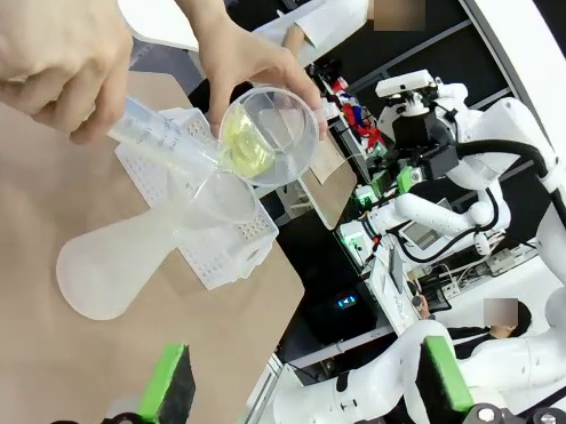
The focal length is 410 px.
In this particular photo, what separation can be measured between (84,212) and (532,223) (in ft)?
16.09

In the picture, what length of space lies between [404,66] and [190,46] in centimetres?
370.0

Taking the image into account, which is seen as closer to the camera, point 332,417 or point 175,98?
point 332,417

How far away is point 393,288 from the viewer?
6.693 feet

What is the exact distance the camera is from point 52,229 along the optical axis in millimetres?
432

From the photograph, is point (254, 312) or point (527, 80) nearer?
point (254, 312)

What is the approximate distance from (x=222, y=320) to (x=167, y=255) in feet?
0.44

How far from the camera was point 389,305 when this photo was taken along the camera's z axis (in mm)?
1856

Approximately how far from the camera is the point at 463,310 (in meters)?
4.01

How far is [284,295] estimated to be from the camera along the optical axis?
83.7cm

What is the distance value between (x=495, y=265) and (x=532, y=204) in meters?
0.86

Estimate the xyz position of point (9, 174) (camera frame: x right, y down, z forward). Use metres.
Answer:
(-0.319, -0.048, 0.408)

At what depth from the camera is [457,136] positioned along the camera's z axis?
1.971 ft

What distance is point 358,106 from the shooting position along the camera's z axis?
379.1cm

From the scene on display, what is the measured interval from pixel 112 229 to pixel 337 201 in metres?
1.56

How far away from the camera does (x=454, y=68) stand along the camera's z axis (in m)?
4.11

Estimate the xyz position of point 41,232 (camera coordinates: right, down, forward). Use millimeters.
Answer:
(-275, 20, 415)

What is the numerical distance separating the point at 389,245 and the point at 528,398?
1.63m

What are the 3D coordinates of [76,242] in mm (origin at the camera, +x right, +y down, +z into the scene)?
(-249, 34, 454)

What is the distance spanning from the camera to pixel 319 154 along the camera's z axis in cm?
207.6

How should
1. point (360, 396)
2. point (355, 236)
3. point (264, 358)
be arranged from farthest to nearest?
point (355, 236), point (360, 396), point (264, 358)

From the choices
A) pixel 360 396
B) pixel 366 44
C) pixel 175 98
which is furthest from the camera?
pixel 366 44

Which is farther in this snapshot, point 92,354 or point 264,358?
point 264,358
